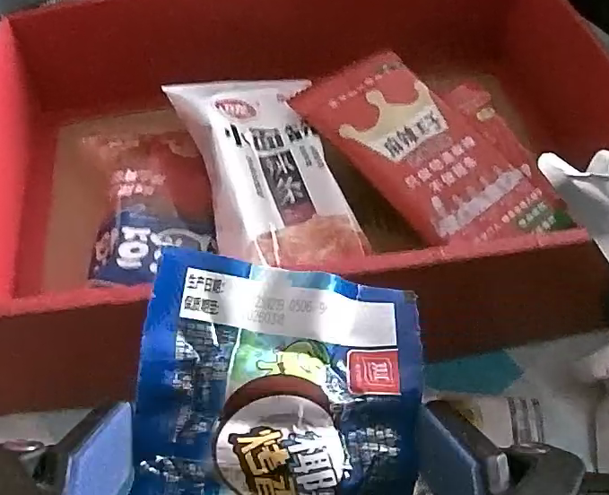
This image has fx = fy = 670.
**what depth is the spot at column 137, row 464 at**
14.3 centimeters

**Quick one: how much further out is the spot at column 242, row 409 than the spot at column 86, row 461?**
3.6 centimeters

**What's the depth of the spot at column 207, row 264 in this frame?**
15.9 centimeters

**Less than 20 centimeters between the lens and the spot at column 450, row 6? Yes or no?**
no

**So how far is the spot at column 414, row 21 from the spot at column 207, row 264?**
23.7 centimeters

**What's the camera depth reading for the spot at column 414, row 21?**
34.3 centimeters

